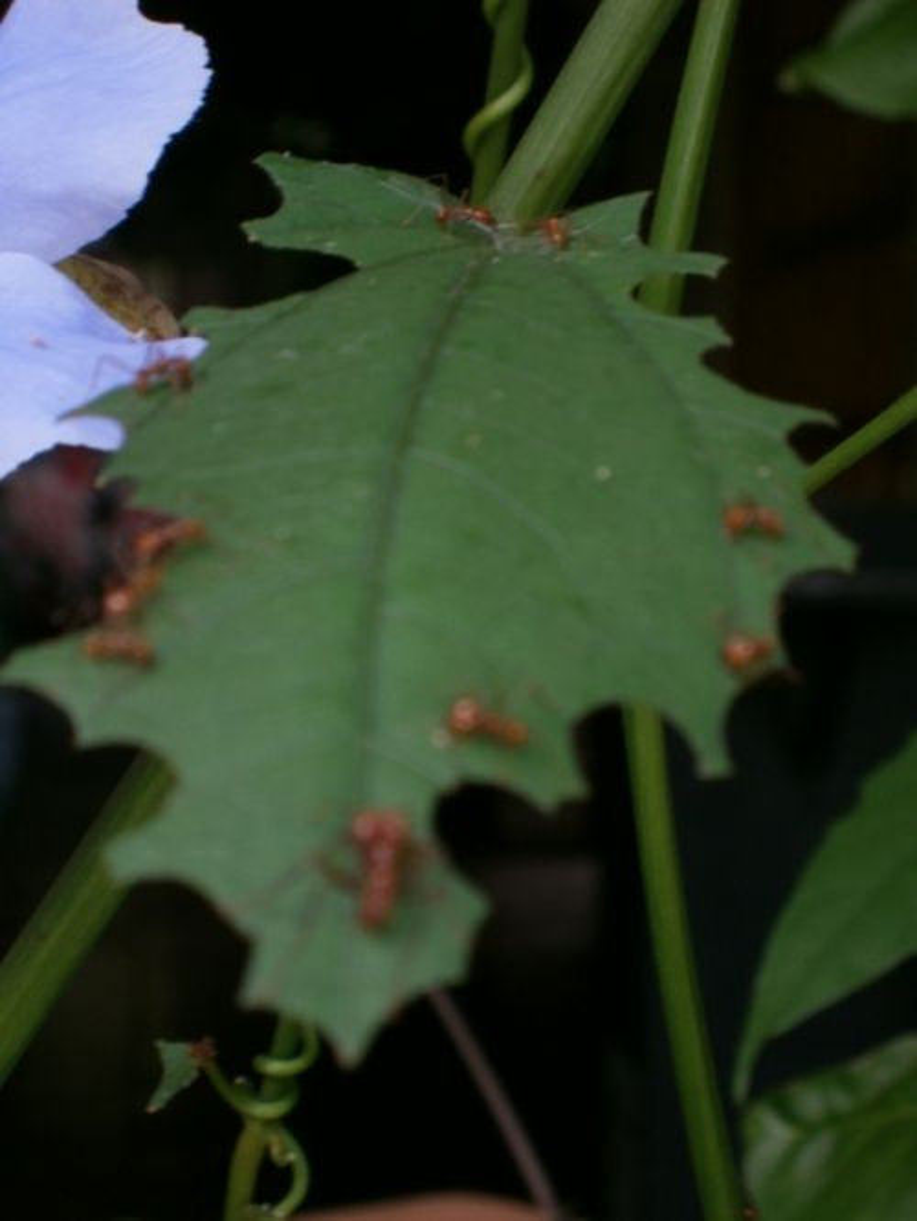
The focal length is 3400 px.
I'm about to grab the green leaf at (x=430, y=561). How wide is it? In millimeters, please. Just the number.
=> 75
